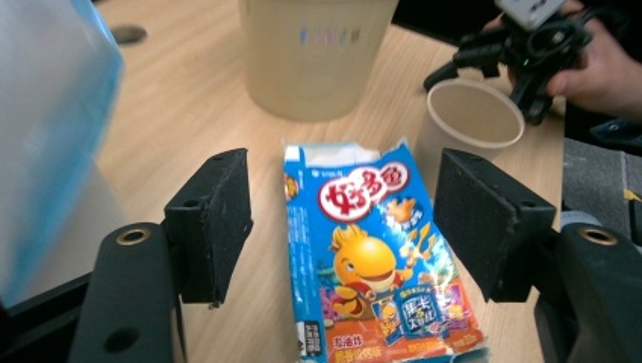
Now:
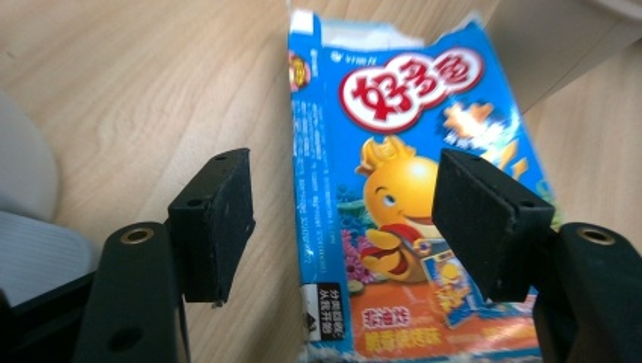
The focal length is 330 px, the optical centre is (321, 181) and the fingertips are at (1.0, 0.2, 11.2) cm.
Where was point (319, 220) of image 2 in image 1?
[305, 282]
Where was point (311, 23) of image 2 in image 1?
[298, 153]
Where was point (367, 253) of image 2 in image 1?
[336, 301]
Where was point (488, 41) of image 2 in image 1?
[411, 157]
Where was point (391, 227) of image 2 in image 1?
[351, 284]
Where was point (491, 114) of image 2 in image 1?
[415, 205]
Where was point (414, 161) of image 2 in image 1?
[366, 239]
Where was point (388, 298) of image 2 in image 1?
[349, 329]
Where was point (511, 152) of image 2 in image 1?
[426, 230]
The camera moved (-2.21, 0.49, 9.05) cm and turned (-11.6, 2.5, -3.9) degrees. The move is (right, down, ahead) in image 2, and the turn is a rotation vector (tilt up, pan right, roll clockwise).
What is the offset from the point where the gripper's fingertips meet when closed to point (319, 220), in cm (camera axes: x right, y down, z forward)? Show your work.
Same point in image 1: (305, 282)
Lens distortion: small
Corrected for the turn = (305, 282) rotated by (11.6, -2.5, 3.9) degrees = (287, 211)
Disparity in x = 287 - 319 = -32 px
Pixels from centre = 287 - 321 = -34 px
Depth = (focal length · move right - pixels from centre · move ahead) / disparity = (330 · (-2.21) - (-34) · 9.05) / (-32) = (-729.3 - (-307.7)) / (-32) = -421.6 / (-32) = 13.2 cm
Right of the camera = (x - centre x) · depth / focal length = (319 - 321) · 13.2 / 330 = -0.1 cm
Down from the camera = (y - centre y) · depth / focal length = (220 - 181) · 13.2 / 330 = 1.6 cm
From the fingertips = (right, down, depth) - fingertips = (-0.1, 1.6, 13.2) - (1.0, 0.2, 11.2) = (-1.1, 1.4, 2.0) cm
Would the fingertips close on that exact spot? no
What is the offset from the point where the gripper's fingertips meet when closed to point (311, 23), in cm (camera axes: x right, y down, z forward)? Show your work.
Same point in image 1: (298, 153)
Lens distortion: small
Corrected for the turn = (298, 153) rotated by (11.6, -2.5, 3.9) degrees = (287, 81)
Disparity in y = 81 - 23 = 58 px
Pixels from centre = 81 - 181 = -100 px
Depth = (focal length · move down - pixels from centre · move ahead) / disparity = (330 · 0.49 - (-100) · 9.05) / 58 = (161.7 - (-905)) / 58 = 1066.7 / 58 = 18.4 cm
Right of the camera = (x - centre x) · depth / focal length = (311 - 321) · 18.4 / 330 = -0.6 cm
Down from the camera = (y - centre y) · depth / focal length = (23 - 181) · 18.4 / 330 = -8.8 cm
From the fingertips = (right, down, depth) - fingertips = (-0.6, -8.8, 18.4) - (1.0, 0.2, 11.2) = (-1.6, -9.0, 7.2) cm
Would the fingertips close on that exact spot? no
